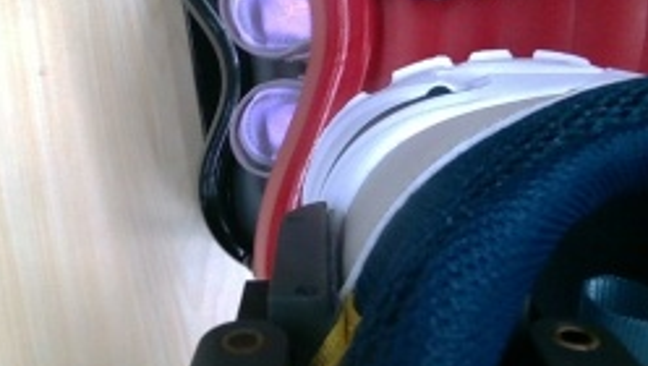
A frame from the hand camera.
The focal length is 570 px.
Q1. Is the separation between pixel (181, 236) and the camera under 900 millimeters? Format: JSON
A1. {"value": true}

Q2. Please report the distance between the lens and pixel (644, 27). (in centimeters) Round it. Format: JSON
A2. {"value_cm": 15}

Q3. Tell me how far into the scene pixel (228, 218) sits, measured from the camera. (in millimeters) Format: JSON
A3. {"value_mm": 376}

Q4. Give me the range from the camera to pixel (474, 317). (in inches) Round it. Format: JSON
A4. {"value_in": 3}

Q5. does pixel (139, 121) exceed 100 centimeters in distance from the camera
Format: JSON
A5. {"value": false}

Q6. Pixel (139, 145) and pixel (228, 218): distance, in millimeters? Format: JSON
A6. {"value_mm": 125}

